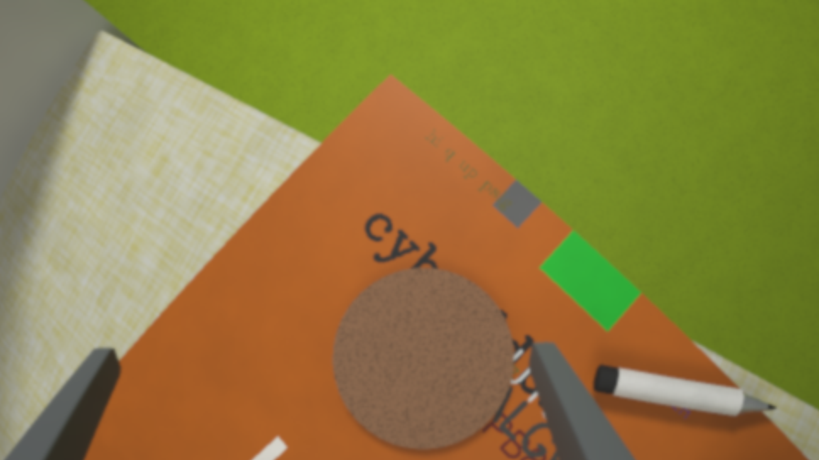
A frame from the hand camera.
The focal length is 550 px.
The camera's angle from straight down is 16°.
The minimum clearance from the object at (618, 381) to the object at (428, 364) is 1.6 inches.
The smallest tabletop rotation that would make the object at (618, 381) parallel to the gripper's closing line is 17°.
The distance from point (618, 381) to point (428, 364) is 3.7 inches.
